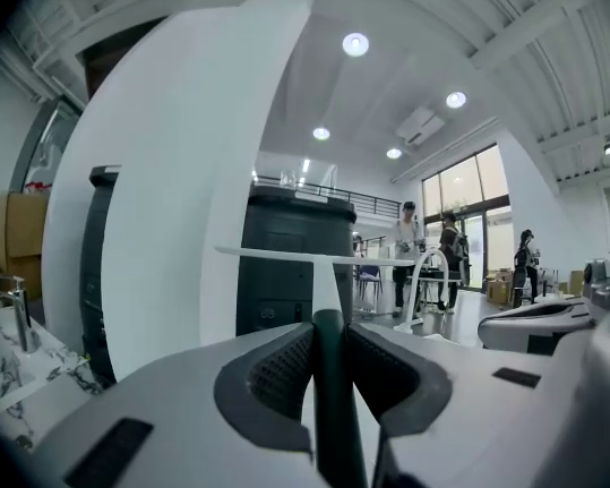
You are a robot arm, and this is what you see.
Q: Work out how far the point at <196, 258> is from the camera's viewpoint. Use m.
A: Approximately 0.238 m.
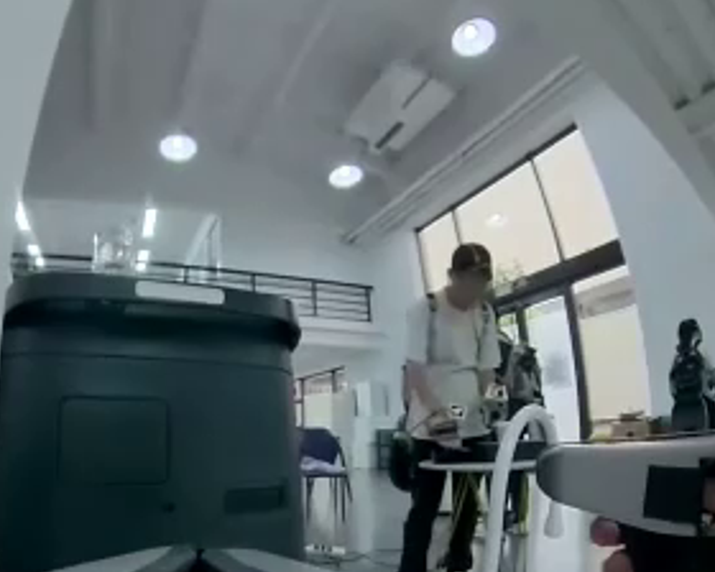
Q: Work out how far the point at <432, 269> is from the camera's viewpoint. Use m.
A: Approximately 7.294 m.
